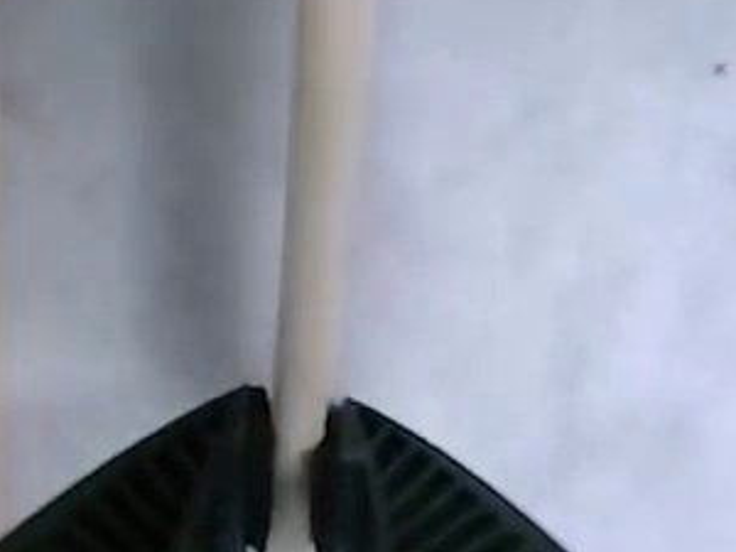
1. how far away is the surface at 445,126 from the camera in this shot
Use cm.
about 13.3 cm
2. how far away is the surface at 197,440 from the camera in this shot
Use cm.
about 11.7 cm
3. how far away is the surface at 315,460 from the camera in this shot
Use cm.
about 12.7 cm
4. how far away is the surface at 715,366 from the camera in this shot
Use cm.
about 14.2 cm
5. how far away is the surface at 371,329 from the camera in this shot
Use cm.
about 14.0 cm
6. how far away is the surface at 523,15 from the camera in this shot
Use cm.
about 12.9 cm
